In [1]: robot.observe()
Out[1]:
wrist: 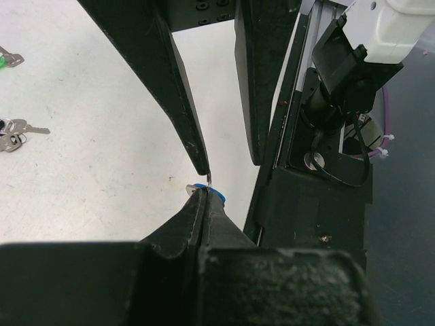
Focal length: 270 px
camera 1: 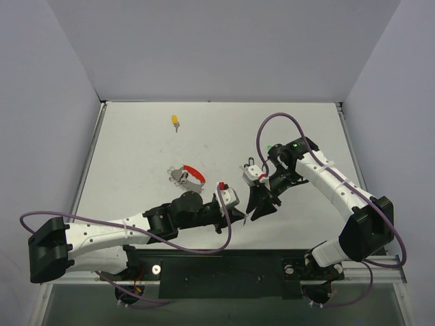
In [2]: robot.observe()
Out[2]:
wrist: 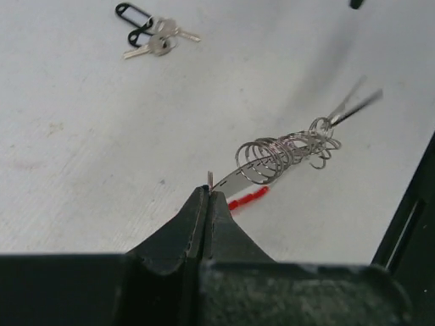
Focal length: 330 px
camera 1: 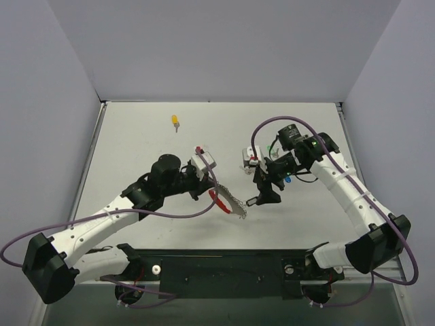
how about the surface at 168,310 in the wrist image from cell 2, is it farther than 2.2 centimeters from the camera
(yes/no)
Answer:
yes
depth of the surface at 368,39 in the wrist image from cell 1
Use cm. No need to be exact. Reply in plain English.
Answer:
Approximately 25 centimeters.
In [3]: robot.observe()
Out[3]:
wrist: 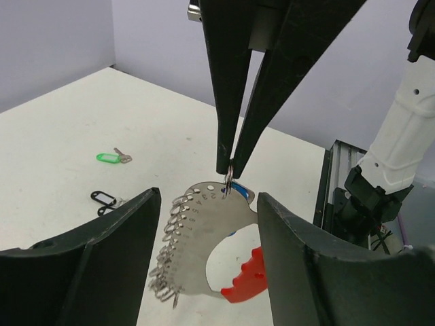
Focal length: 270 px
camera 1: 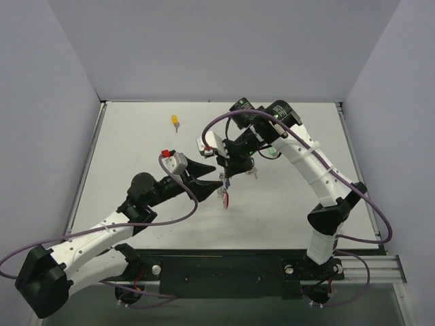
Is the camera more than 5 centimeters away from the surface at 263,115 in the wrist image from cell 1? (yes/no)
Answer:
yes
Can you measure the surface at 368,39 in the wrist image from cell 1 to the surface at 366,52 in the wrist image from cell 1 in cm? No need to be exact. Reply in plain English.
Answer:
Estimated: 1 centimeter.
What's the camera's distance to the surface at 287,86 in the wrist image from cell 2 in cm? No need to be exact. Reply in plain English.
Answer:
It's 37 centimeters away.
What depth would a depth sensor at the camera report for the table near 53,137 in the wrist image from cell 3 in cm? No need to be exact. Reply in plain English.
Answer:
Around 56 centimeters.
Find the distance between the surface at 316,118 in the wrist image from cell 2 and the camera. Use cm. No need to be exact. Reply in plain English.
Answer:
About 36 centimeters.
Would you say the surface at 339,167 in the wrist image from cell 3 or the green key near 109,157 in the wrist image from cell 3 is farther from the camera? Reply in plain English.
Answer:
The surface at 339,167 in the wrist image from cell 3 is the farther one.
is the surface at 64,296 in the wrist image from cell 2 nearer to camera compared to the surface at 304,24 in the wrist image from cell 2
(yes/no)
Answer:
yes
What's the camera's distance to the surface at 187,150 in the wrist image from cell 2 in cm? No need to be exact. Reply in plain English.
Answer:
35 centimeters, roughly.
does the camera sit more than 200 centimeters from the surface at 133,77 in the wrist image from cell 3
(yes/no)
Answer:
no
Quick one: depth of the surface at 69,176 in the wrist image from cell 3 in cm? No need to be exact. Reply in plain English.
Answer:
The depth is 49 centimeters.
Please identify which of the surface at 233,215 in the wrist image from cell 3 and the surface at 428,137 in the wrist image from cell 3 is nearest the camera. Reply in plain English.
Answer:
Closer: the surface at 233,215 in the wrist image from cell 3
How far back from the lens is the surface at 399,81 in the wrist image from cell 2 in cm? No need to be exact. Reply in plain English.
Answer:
Around 38 centimeters.
